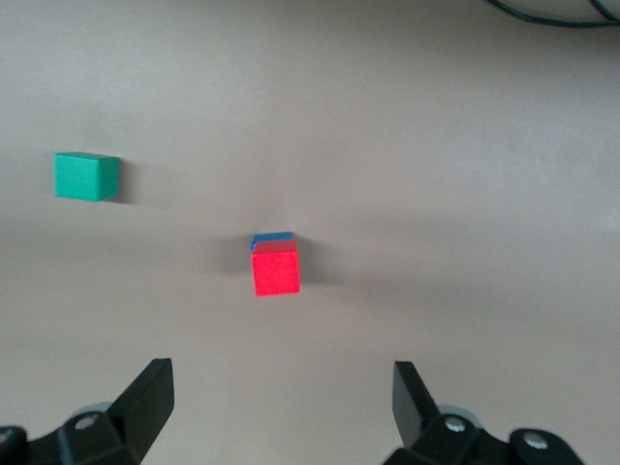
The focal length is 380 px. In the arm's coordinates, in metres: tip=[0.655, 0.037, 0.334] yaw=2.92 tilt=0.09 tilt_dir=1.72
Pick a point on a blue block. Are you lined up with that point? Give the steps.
Blue block: pixel (274, 236)
Spot straight below the gripper: (292, 228)
Offset right in the image ≈ -0.023 m
Offset up in the image ≈ -0.005 m
Image right, in the arm's axes = (cos(yaw), sin(yaw)) = (cos(2.92), sin(2.92)) = (-0.976, 0.220)
Image up, in the arm's axes = (-sin(yaw), cos(yaw)) = (-0.220, -0.976)
Move = offset right * image right + offset up * image up = -0.023 * (-0.976, 0.220) + (-0.005) * (-0.220, -0.976) = (0.024, 0.000) m
Goal = tip + move = (0.655, 0.037) + (0.024, 0.000) = (0.679, 0.037) m
Length of the move = sqrt(0.024^2 + 0.000^2) = 0.024 m
Lined up (within 0.02 m)? 0.024 >= 0.02, so no
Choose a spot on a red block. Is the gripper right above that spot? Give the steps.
Red block: pixel (274, 257)
Spot straight below the gripper: (292, 228)
Offset right in the image ≈ -0.019 m
Offset up in the image ≈ -0.011 m
Image right, in the arm's axes = (cos(yaw), sin(yaw)) = (cos(2.92), sin(2.92)) = (-0.976, 0.220)
Image up, in the arm's axes = (-sin(yaw), cos(yaw)) = (-0.220, -0.976)
Move = offset right * image right + offset up * image up = -0.019 * (-0.976, 0.220) + (-0.011) * (-0.220, -0.976) = (0.021, 0.007) m
Goal = tip + move = (0.655, 0.037) + (0.021, 0.007) = (0.676, 0.044) m
Length of the move = sqrt(0.021^2 + 0.007^2) = 0.022 m
Lined up (within 0.02 m)? 0.022 >= 0.02, so no
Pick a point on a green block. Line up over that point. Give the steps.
Green block: pixel (87, 176)
Spot straight below the gripper: (292, 228)
Offset right in the image ≈ -0.226 m
Offset up in the image ≈ 0.075 m
Image right, in the arm's axes = (cos(yaw), sin(yaw)) = (cos(2.92), sin(2.92)) = (-0.976, 0.220)
Image up, in the arm's axes = (-sin(yaw), cos(yaw)) = (-0.220, -0.976)
Move = offset right * image right + offset up * image up = -0.226 * (-0.976, 0.220) + 0.075 * (-0.220, -0.976) = (0.204, -0.123) m
Goal = tip + move = (0.655, 0.037) + (0.204, -0.123) = (0.859, -0.086) m
Length of the move = sqrt(0.204^2 + (-0.123)^2) = 0.238 m
Lined up already (within 0.02 m)? 0.238 >= 0.02, so no
